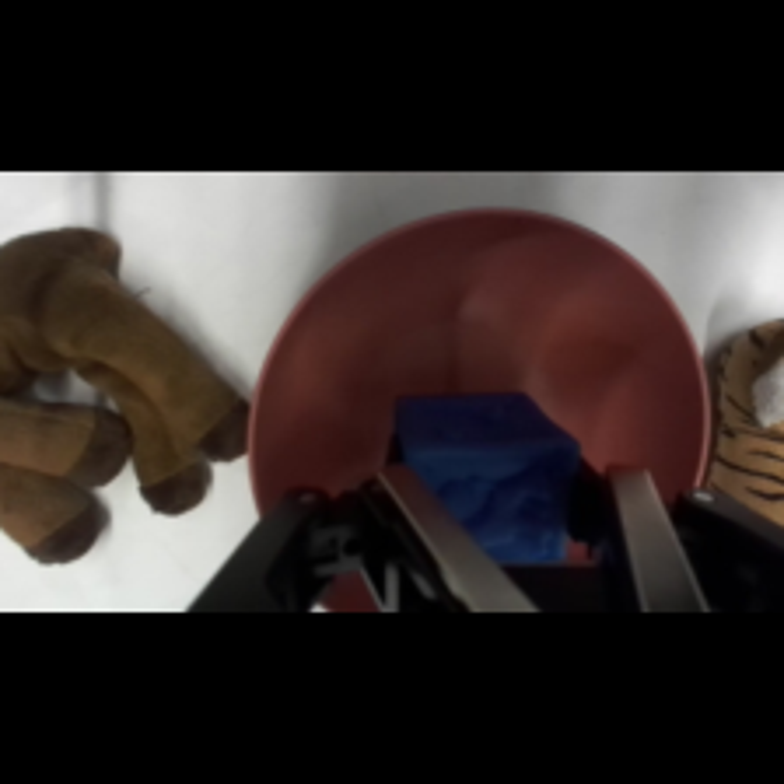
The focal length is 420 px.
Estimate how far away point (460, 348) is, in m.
0.204
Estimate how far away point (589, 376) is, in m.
0.196
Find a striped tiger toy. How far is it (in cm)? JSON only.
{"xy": [747, 467], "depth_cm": 20.6}
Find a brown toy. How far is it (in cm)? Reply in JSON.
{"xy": [64, 306], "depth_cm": 15.4}
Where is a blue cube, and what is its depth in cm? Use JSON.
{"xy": [502, 470], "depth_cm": 12.2}
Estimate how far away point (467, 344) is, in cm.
20.4
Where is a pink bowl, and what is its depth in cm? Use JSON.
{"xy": [544, 309], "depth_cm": 18.6}
